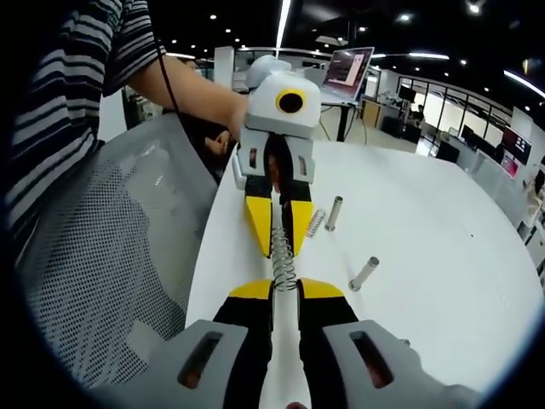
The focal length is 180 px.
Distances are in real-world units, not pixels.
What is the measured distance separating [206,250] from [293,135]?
0.608 feet

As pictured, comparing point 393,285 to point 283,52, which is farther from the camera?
point 283,52

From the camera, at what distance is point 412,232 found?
26.7 centimetres

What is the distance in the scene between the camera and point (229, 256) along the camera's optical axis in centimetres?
22.3

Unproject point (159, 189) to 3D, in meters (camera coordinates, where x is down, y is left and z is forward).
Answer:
(-0.018, 0.171, 0.216)

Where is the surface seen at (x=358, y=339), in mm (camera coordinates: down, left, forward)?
(51, -30, 48)

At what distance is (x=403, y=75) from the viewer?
3.768 metres

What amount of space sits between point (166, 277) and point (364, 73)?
0.761 m

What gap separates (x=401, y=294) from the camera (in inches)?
6.89

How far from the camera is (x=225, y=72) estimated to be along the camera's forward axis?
4.288 meters

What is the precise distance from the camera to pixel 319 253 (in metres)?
0.235

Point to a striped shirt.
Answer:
(77, 85)

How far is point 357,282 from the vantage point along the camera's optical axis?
18.1 centimetres

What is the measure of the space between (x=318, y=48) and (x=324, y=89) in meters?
5.366

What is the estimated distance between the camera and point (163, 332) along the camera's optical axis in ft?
0.451

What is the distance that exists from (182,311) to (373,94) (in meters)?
6.427

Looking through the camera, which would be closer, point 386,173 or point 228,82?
point 386,173
